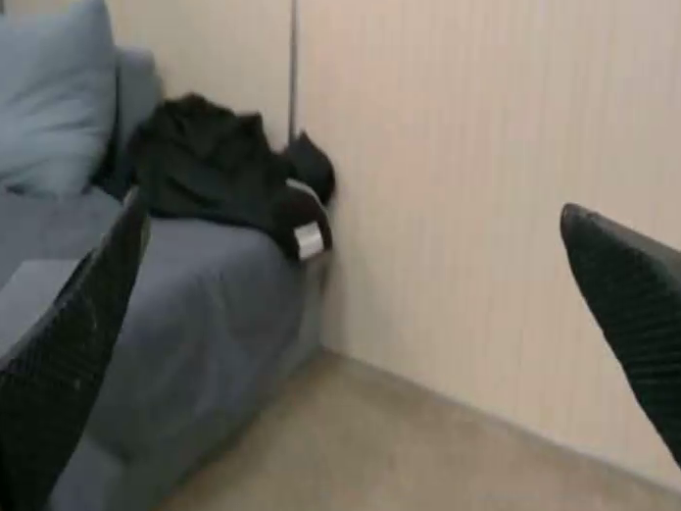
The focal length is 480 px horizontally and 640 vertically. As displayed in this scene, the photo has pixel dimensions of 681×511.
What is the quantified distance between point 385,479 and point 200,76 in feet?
2.894

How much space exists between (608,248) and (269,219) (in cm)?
85.4

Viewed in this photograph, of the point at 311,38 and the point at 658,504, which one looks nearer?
the point at 658,504

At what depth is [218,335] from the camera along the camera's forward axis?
756mm

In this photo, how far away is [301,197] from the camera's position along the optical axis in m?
1.029

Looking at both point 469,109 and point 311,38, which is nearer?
point 469,109

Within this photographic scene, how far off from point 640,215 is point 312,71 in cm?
68.4

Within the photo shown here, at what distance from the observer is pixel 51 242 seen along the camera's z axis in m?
0.797

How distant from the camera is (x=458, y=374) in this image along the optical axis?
103.2 cm

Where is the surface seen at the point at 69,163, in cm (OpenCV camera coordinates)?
(-63.2, -16.0, 108.5)

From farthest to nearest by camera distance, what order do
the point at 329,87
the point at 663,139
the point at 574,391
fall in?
the point at 329,87
the point at 574,391
the point at 663,139

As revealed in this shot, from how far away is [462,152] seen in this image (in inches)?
37.65

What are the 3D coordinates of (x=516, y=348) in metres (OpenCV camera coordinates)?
(0.345, 0.137, 0.962)

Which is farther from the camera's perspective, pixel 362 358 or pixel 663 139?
pixel 362 358

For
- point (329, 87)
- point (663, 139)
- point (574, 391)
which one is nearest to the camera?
point (663, 139)

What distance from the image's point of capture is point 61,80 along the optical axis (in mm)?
1092

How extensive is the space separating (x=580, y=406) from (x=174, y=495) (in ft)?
2.404

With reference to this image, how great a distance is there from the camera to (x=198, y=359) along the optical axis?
72.0 cm

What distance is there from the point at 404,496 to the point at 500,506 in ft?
0.512

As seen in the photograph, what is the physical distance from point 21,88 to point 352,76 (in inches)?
31.44

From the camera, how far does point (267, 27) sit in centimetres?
112.7

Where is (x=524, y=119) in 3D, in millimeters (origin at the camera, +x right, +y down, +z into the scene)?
(339, -188, 892)

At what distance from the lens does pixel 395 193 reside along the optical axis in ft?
3.418
